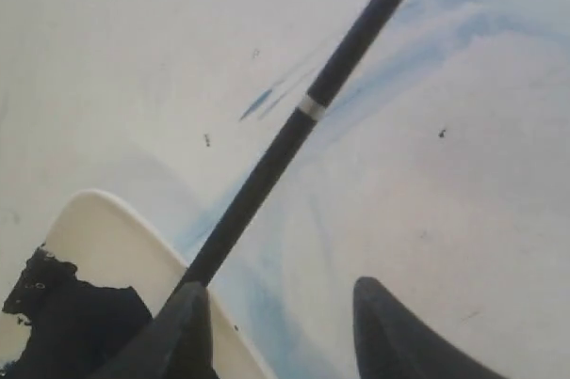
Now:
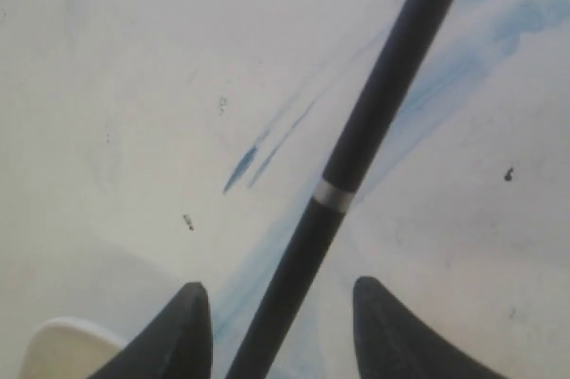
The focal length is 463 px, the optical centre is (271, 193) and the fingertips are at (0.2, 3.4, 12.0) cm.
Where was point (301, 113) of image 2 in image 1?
[310, 69]
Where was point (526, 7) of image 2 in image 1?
[479, 18]
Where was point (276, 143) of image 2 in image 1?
[287, 89]
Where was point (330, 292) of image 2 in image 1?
[298, 205]
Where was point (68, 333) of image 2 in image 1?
[97, 200]
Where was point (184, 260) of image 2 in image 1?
[196, 169]
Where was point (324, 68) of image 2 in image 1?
[333, 38]
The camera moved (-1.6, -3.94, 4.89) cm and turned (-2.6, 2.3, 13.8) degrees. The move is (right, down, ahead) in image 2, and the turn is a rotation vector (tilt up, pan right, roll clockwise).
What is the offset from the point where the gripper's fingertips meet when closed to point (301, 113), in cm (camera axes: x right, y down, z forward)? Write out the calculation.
Match in image 1: (310, 69)
Lens distortion: small
Without the rotation = (310, 69) rotated by (2.6, -2.3, -13.8) degrees = (258, 43)
Parallax in y = 43 − 113 = -70 px
Pixels from centre = 43 − 193 = -150 px
Depth = (focal length × move down − pixels from centre × move ahead) ÷ parallax = (463 × (-3.94) − (-150) × 4.89) ÷ (-70) = (-1824.22 − (-733.5)) ÷ (-70) = -1090.72 ÷ (-70) = 15.6 cm
Right of the camera = (x − centre x) × depth ÷ focal length = (301 − 271) × 15.6 ÷ 463 = 1.0 cm
Down from the camera = (y − centre y) × depth ÷ focal length = (113 − 193) × 15.6 ÷ 463 = -2.7 cm
Offset = (right, down, depth) − fingertips = (1.0, -2.7, 15.6) − (0.2, 3.4, 12.0) = (0.8, -6.1, 3.6) cm
Would closing now pinch that exact spot? no
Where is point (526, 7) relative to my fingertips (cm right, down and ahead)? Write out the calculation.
Match in image 1: (479, 18)
Lens distortion: small
Without the rotation = (479, 18) rotated by (2.6, -2.3, -13.8) degrees = (411, -46)
Parallax in x = 411 − 526 = -115 px
Pixels from centre = 411 − 271 = 140 px
Depth = (focal length × move right − pixels from centre × move ahead) ÷ parallax = (463 × (-1.6) − 140 × 4.89) ÷ (-115) = (-740.8 − 684.6) ÷ (-115) = -1425.4 ÷ (-115) = 12.4 cm
Right of the camera ≈ 6.7 cm
Down from the camera ≈ -4.9 cm
Offset = (right, down, depth) − fingertips = (6.7, -4.9, 12.4) − (0.2, 3.4, 12.0) = (6.5, -8.3, 0.4) cm
Would closing now pinch that exact spot? no
